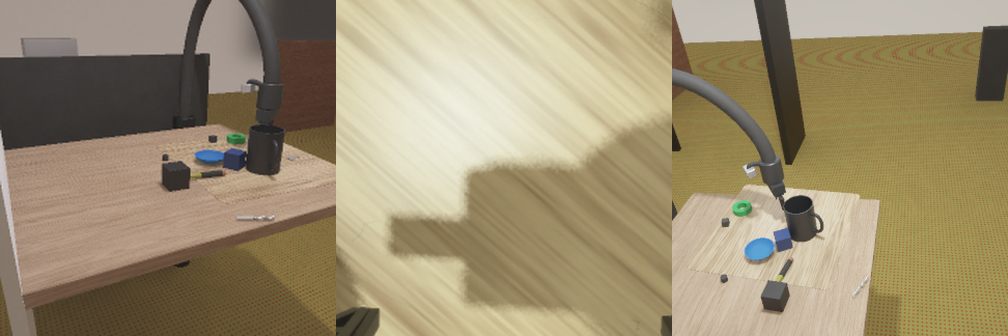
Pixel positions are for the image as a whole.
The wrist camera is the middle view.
The camera is separated from point (355, 63) by 17.3 centimeters.
The straight-line distance between point (370, 134) and point (444, 108) is 2.4 centimeters.
The range from the camera to point (370, 134) is 17.6 centimeters.
The Euclidean distance from point (538, 256) to point (355, 63) measures 7.9 centimeters.
From the lens, point (538, 256) is about 17.6 centimeters away.
The distance of point (466, 4) from point (572, 308) is about 9.6 centimeters.
The camera's distance to point (444, 108) comes out to 17.2 centimeters.
The distance between the lens and point (572, 308) is 17.8 centimeters.
